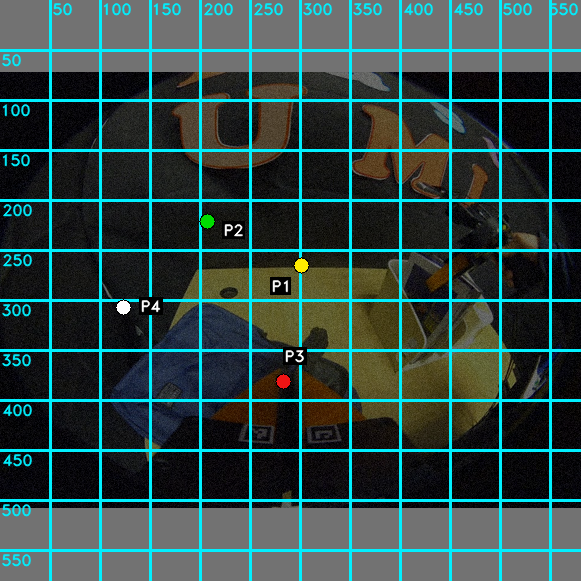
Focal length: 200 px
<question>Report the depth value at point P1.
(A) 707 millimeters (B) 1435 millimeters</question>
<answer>(A) 707 millimeters</answer>
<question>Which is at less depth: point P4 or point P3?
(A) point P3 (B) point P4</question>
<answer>(A) point P3</answer>
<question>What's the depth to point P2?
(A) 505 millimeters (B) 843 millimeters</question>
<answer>(A) 505 millimeters</answer>
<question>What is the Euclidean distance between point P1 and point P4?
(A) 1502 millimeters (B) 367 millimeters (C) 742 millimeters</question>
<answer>(C) 742 millimeters</answer>
